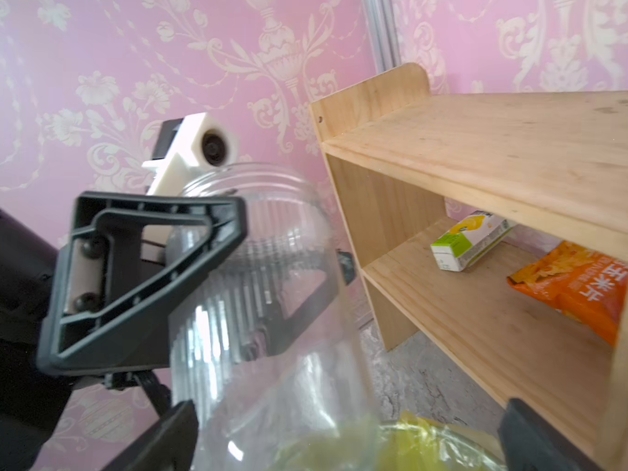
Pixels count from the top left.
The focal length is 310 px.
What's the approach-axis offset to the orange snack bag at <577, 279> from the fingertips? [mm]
228 mm

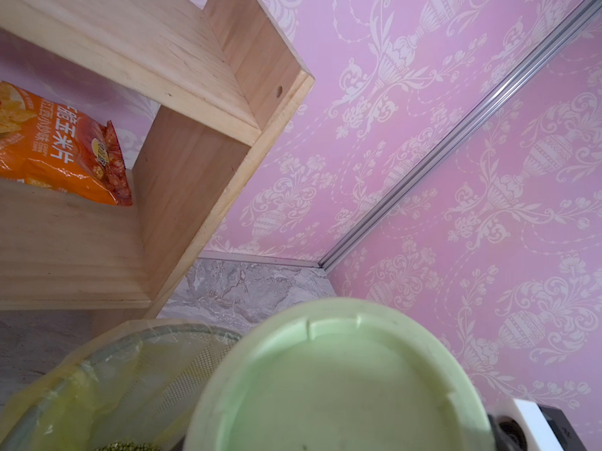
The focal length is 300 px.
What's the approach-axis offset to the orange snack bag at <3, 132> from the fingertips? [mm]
229 mm

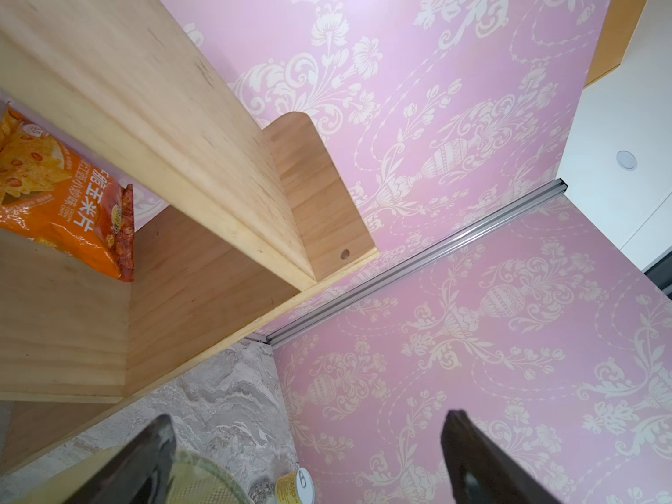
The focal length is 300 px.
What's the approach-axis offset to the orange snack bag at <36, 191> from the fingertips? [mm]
188 mm

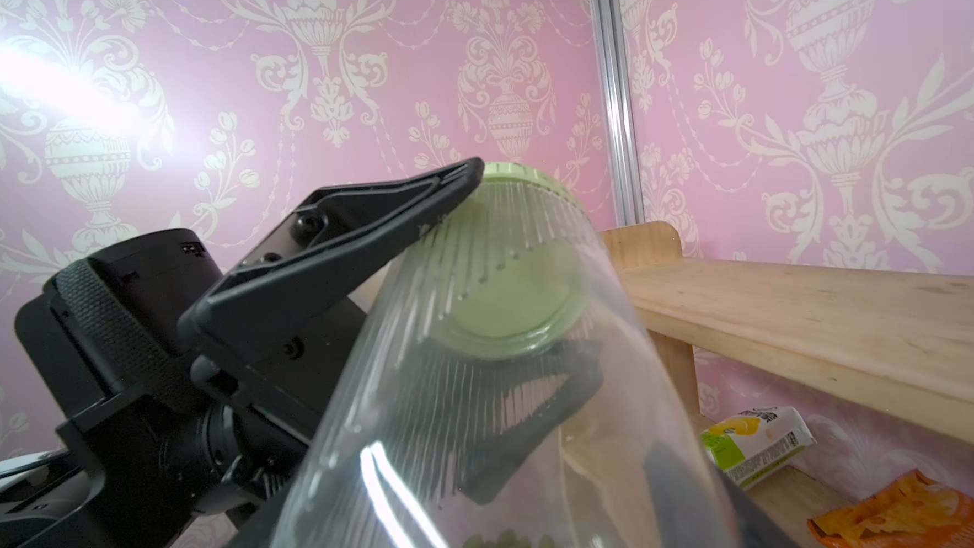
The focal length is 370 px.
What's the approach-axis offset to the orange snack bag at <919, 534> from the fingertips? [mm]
92 mm

